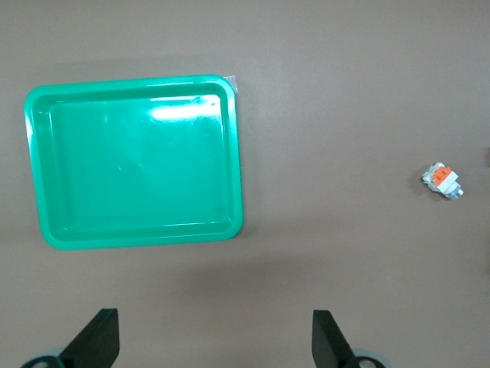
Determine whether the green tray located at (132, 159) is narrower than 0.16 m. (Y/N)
N
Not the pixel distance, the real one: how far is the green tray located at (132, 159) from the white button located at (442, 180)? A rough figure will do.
approx. 51 cm
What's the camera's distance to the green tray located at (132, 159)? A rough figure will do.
approx. 55 cm
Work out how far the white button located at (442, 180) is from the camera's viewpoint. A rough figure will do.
approx. 53 cm
